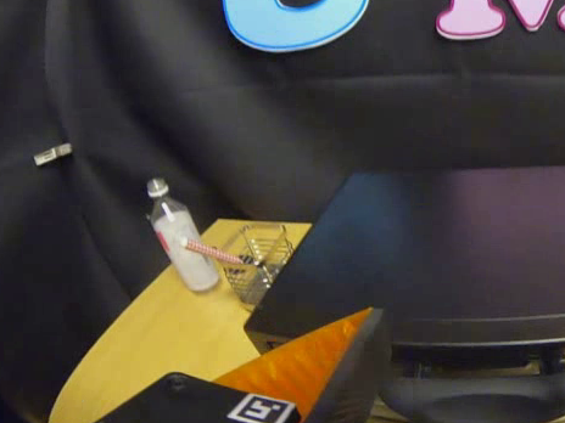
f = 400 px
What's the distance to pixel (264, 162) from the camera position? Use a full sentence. Pixel (264, 162) is at a depth of 776 millimeters.
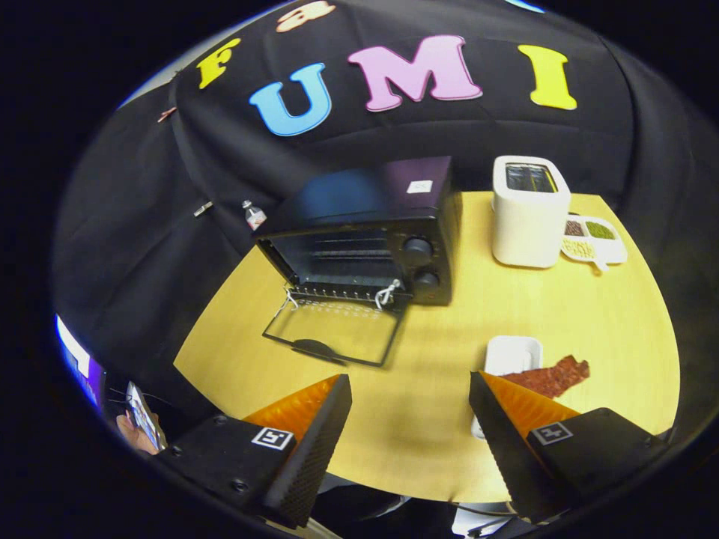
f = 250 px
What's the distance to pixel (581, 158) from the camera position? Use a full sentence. Pixel (581, 158) is at a depth of 447 millimeters.
